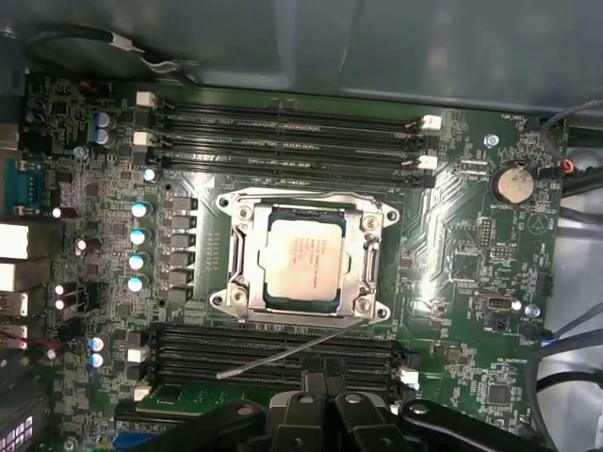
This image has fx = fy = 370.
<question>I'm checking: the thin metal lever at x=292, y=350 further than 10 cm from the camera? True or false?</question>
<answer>true</answer>
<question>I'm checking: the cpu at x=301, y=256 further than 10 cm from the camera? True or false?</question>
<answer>true</answer>
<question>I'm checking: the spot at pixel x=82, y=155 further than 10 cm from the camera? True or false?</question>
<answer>true</answer>
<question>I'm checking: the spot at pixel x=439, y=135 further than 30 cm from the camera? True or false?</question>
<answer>false</answer>
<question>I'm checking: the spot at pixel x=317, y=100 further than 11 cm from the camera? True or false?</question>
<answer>true</answer>
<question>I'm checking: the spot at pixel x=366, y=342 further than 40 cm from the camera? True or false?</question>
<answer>false</answer>
